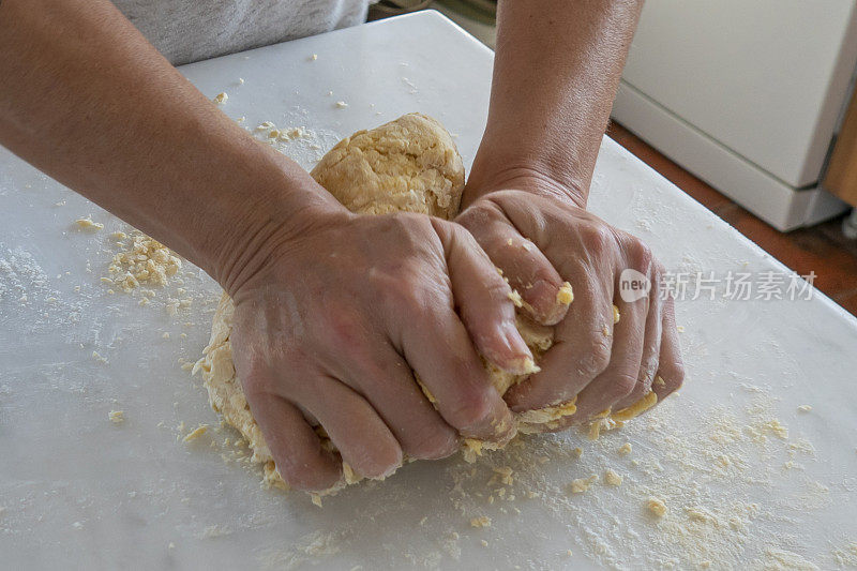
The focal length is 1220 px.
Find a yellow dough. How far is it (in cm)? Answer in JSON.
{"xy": [376, 188], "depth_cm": 58.2}
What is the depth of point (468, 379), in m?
0.489
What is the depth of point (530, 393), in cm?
51.3
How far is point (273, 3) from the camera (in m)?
0.772
